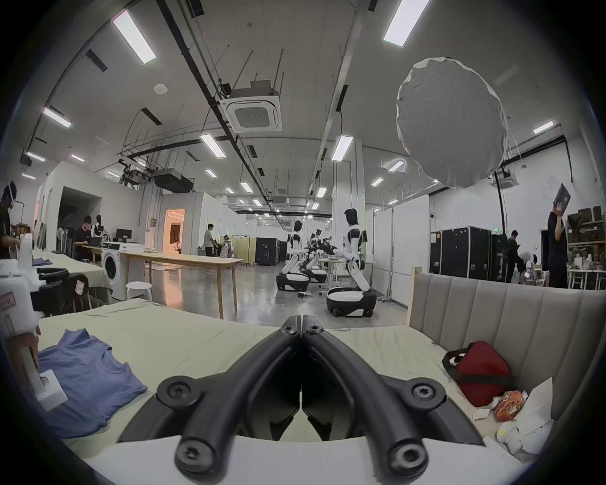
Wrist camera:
Question: Quick one: depth of the point at 225,180?
[A] 490 cm
[B] 749 cm
Answer: [B] 749 cm

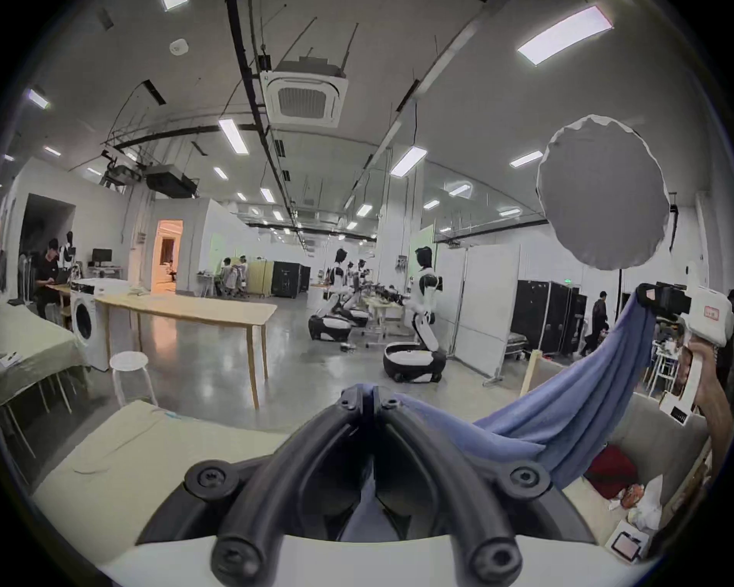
Question: Quick one: depth of the point at 263,371?
[A] 65 cm
[B] 214 cm
[C] 118 cm
[D] 387 cm
Answer: [B] 214 cm

